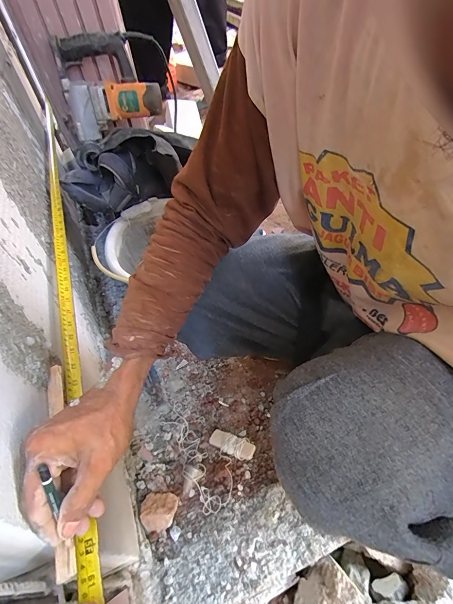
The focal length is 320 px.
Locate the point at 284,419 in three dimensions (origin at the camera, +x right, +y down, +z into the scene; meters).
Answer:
(0.037, 0.074, 0.201)

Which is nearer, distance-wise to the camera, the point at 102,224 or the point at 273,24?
the point at 273,24

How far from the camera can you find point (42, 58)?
2.445ft

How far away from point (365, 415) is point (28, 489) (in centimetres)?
25.4

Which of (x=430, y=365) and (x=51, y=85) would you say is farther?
(x=51, y=85)

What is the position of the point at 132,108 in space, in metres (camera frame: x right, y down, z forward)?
(-0.243, -0.503, 0.828)

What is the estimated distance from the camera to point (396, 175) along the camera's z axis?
0.688 ft

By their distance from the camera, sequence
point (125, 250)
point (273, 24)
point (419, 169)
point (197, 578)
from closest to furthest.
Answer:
point (419, 169) → point (273, 24) → point (197, 578) → point (125, 250)

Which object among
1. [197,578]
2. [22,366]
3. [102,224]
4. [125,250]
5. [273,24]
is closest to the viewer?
[273,24]

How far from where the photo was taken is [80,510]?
0.259 metres

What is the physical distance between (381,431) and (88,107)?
95.1 cm

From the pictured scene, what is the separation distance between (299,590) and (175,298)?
492mm

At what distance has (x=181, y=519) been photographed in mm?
531

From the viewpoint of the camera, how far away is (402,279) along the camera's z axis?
0.245m

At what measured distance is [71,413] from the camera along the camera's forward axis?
0.283 m

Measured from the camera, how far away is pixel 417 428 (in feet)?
0.564

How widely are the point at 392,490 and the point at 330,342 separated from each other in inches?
8.89

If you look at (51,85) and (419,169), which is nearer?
(419,169)

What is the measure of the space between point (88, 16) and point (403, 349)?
0.956m

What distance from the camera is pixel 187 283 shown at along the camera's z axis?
0.357 m

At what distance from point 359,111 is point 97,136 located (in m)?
0.821

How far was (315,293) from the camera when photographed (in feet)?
1.527

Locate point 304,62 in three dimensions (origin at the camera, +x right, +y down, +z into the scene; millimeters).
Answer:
(56, -171, 227)
